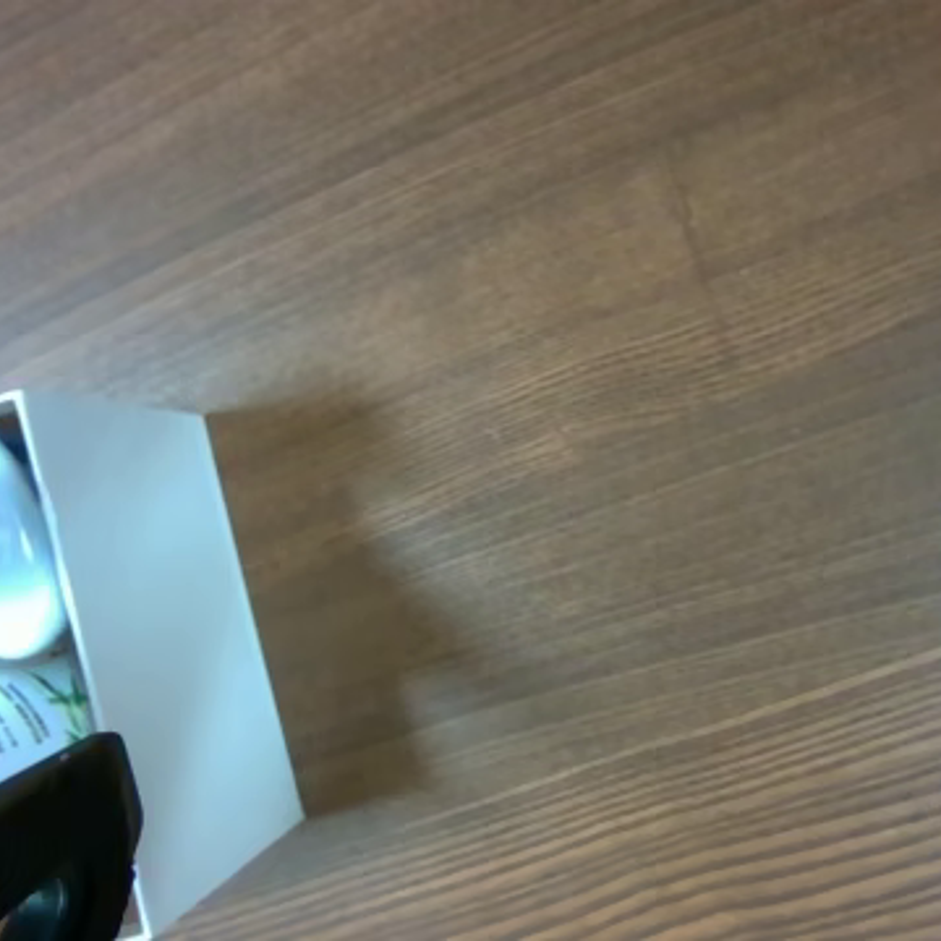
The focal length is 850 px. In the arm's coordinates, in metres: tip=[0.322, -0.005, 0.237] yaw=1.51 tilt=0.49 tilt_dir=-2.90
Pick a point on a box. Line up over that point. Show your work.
Box: at (121, 458)
Where the gripper would land: (664, 578)
Offset right in the image ~ -0.199 m
Offset up in the image ~ 0.045 m
Image right, in the arm's axes = (cos(yaw), sin(yaw)) = (cos(1.51), sin(1.51)) = (0.061, 0.998)
Image up, in the arm's axes = (-sin(yaw), cos(yaw)) = (-0.998, 0.061)
Move = offset right * image right + offset up * image up = -0.199 * (0.061, 0.998) + 0.045 * (-0.998, 0.061) = (-0.057, -0.196) m
Goal = tip + move = (0.322, -0.005) + (-0.057, -0.196) = (0.265, -0.201) m
Distance to move = sqrt((-0.057)**2 + (-0.196)**2) = 0.204 m
Lined up before the move (within 0.02 m)? 0.204 >= 0.02, so no
